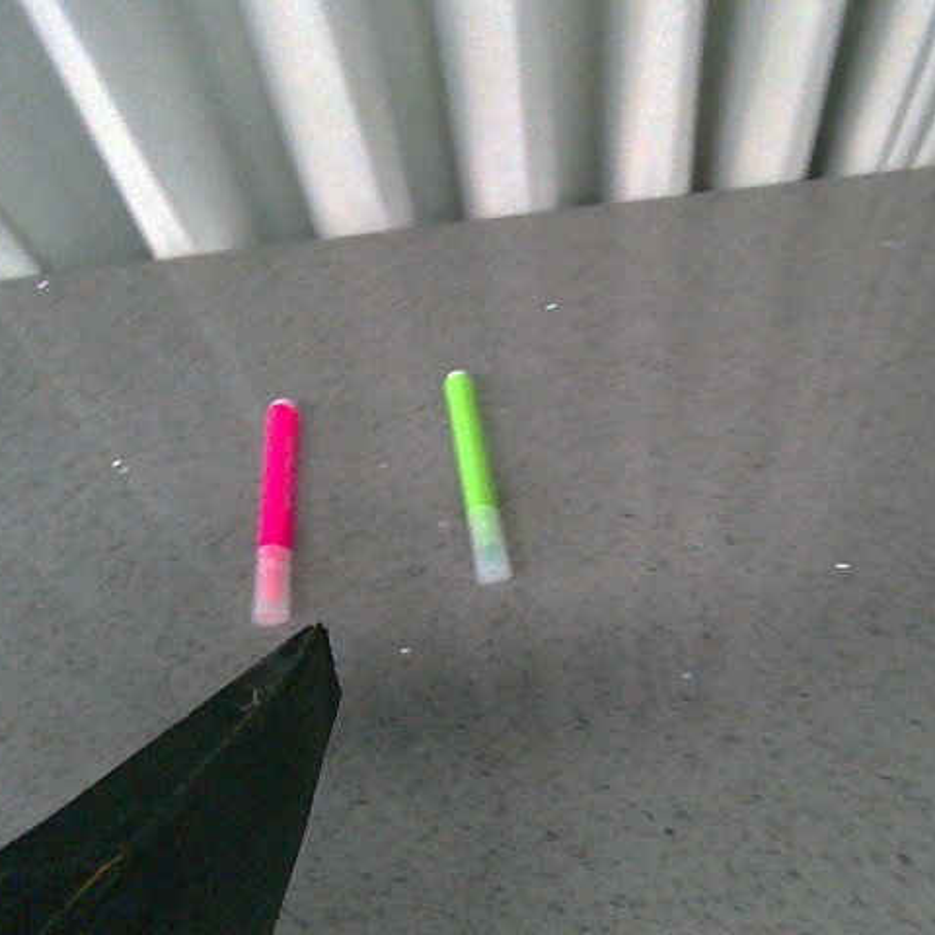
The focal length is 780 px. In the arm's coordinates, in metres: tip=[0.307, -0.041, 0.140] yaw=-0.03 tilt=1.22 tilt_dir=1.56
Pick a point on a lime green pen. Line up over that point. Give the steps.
Lime green pen: pixel (489, 554)
Spot straight below the gripper: below the image
Offset right in the image ≈ -0.062 m
Offset up in the image ≈ 0.160 m
Image right, in the arm's axes = (cos(yaw), sin(yaw)) = (cos(-0.03), sin(-0.03)) = (1.000, -0.030)
Image up, in the arm's axes = (-sin(yaw), cos(yaw)) = (0.030, 1.000)
Move = offset right × image right + offset up × image up = -0.062 × (1.000, -0.030) + 0.160 × (0.030, 1.000) = (-0.057, 0.162) m
Target = tip + move = (0.307, -0.041) + (-0.057, 0.162) = (0.250, 0.121) m
Length of the move = √((-0.057)² + 0.162²) = 0.172 m
Lined up already (within 0.02 m)? 0.172 ≥ 0.02, so no
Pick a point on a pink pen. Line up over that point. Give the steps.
Pink pen: pixel (273, 583)
Spot straight below the gripper: below the image
Offset right in the image ≈ -0.162 m
Offset up in the image ≈ 0.145 m
Image right, in the arm's axes = (cos(yaw), sin(yaw)) = (cos(-0.03), sin(-0.03)) = (1.000, -0.030)
Image up, in the arm's axes = (-sin(yaw), cos(yaw)) = (0.030, 1.000)
Move = offset right × image right + offset up × image up = -0.162 × (1.000, -0.030) + 0.145 × (0.030, 1.000) = (-0.158, 0.150) m
Target = tip + move = (0.307, -0.041) + (-0.158, 0.150) = (0.149, 0.109) m
Length of the move = √((-0.158)² + 0.150²) = 0.218 m
Lined up already (within 0.02 m)? 0.218 ≥ 0.02, so no
